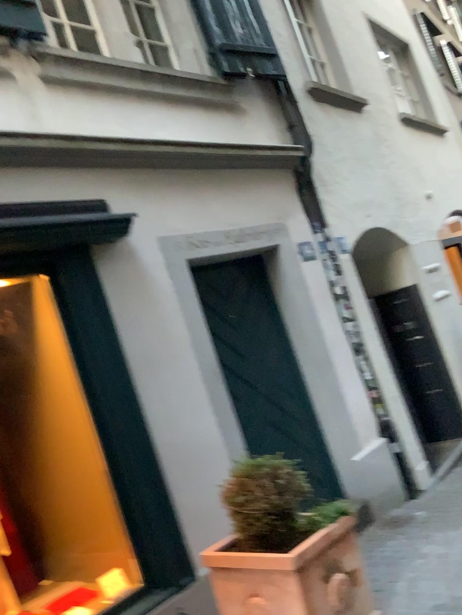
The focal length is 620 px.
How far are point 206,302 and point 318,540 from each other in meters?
2.01

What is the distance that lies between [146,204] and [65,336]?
103 centimetres

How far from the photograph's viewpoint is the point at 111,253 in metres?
3.49

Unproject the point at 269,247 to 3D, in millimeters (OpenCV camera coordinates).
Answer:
(300, -465, 4799)

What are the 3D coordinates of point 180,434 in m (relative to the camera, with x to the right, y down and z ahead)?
(-0.29, 0.73, 3.57)

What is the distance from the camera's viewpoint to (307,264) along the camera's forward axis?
497 centimetres

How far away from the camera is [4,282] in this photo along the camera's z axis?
3.04 metres

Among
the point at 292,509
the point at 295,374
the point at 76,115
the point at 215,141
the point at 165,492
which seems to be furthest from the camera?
the point at 295,374

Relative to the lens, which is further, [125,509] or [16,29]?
[16,29]

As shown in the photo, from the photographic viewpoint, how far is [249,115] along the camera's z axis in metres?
4.97

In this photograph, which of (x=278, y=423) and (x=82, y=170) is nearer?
(x=82, y=170)

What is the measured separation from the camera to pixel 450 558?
3605mm

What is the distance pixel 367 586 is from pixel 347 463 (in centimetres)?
137

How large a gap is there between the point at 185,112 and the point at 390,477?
3.15 m

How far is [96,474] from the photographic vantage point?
149 inches

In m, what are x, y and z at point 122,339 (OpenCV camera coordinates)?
(-0.60, 0.18, 3.43)

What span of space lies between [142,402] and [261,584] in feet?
3.72

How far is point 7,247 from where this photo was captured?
2.97 metres

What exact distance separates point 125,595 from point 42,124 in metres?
2.57

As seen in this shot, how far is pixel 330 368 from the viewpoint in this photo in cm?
482

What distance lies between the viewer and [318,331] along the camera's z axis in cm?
484

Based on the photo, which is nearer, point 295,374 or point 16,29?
point 16,29

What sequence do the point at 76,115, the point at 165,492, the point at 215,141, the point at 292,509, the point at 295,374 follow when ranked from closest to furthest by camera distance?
the point at 292,509
the point at 165,492
the point at 76,115
the point at 215,141
the point at 295,374
